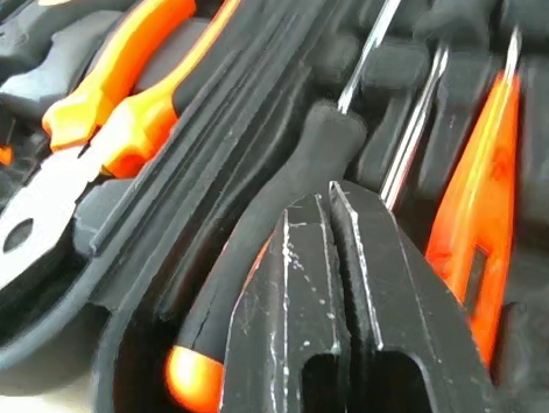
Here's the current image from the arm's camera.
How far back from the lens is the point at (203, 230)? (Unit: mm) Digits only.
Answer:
112
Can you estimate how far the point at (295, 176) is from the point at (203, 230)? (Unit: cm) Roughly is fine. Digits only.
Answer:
3
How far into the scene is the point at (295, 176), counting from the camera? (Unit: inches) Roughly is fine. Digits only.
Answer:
5
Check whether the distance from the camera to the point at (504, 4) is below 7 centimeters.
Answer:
No.
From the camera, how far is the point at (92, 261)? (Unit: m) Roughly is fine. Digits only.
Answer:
0.11
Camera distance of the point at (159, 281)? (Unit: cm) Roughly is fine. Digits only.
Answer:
10
